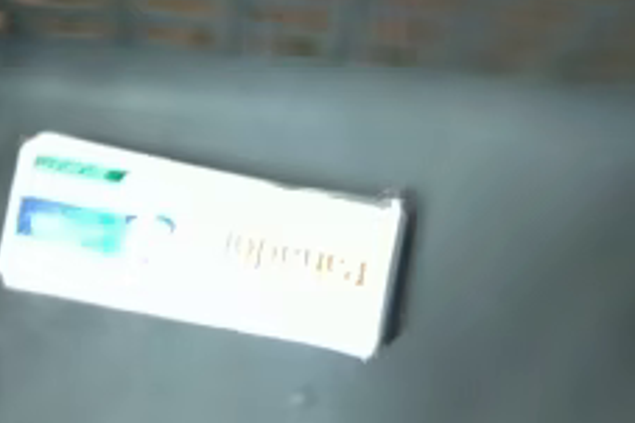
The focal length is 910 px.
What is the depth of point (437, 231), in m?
0.326
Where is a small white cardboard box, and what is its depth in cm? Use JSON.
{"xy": [141, 233], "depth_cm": 29.7}
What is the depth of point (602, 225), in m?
0.330
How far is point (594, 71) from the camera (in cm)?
31.8
